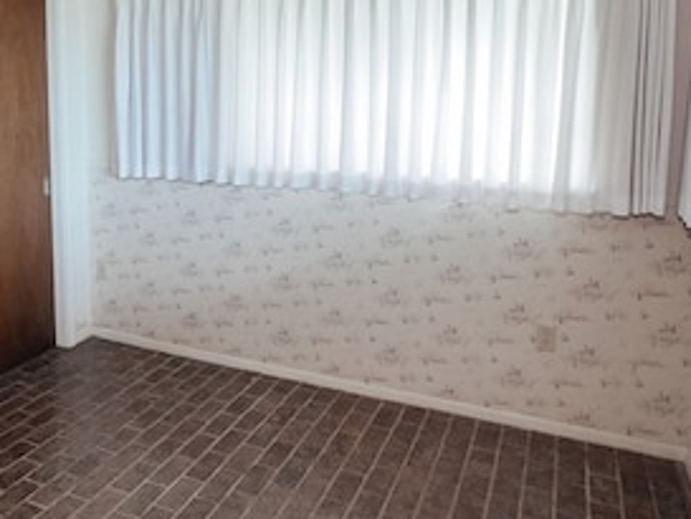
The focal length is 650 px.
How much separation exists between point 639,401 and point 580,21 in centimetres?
157

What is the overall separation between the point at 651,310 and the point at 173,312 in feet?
7.46

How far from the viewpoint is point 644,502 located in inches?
111

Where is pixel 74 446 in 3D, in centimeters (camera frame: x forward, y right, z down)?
(271, -116, 79)

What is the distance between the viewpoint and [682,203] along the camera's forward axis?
9.12 ft

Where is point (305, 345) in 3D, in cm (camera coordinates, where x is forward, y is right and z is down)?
(350, -25, 43)

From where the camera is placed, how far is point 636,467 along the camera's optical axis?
3.06 m

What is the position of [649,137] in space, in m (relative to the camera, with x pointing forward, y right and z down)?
(2.80, 1.11, -0.49)

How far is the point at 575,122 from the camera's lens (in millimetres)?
2867

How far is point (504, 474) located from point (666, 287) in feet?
3.26

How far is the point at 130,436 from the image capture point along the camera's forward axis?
2841 mm

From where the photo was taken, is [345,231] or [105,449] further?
[345,231]

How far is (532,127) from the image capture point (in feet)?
9.52

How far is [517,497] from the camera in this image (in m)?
2.75

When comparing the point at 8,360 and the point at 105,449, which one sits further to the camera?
the point at 8,360

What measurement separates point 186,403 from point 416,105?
1776 mm

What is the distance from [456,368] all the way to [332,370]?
1.98 ft

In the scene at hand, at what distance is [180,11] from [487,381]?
7.60 ft

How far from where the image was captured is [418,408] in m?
3.37

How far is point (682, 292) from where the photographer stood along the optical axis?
301cm

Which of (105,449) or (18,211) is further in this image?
(18,211)
